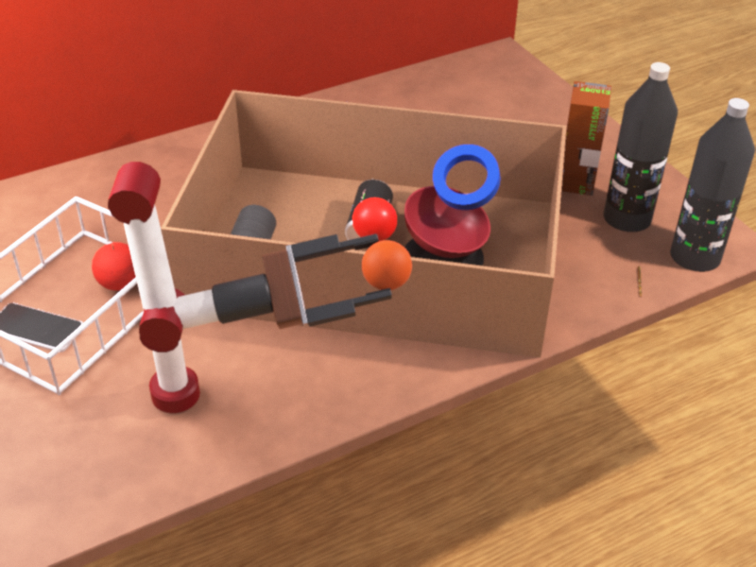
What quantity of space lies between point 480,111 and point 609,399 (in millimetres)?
747

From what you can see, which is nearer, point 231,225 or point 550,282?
point 550,282

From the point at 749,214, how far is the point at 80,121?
186.2 cm

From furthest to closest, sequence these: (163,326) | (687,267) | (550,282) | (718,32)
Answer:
(718,32) > (687,267) > (550,282) > (163,326)

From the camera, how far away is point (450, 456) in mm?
2298

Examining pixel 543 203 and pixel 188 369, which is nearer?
pixel 188 369

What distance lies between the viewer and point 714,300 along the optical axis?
2672mm

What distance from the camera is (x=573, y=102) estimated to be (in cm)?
183.9

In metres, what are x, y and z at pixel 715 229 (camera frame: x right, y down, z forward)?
(0.559, -0.090, 1.740)

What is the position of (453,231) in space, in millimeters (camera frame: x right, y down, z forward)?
(132, -92, 1844)

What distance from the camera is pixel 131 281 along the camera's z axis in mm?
1727

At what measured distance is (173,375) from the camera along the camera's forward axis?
152.4 cm

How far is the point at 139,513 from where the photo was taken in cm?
143.0

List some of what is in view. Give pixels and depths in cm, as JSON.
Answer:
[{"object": "phone", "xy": [37, 326], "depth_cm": 168.0}]

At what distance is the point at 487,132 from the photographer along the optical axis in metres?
1.86

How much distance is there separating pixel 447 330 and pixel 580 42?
224.6 cm

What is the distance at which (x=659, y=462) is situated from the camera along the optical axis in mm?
2292

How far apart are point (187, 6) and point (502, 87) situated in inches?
27.04
